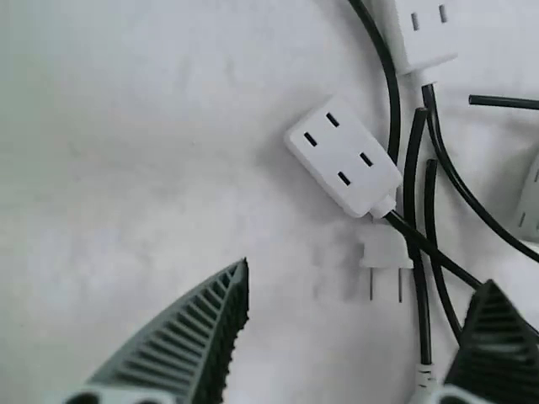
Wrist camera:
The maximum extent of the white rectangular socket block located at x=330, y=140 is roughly fifty-seven millimetres.
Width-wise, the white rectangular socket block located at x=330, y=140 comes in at thirty millimetres.
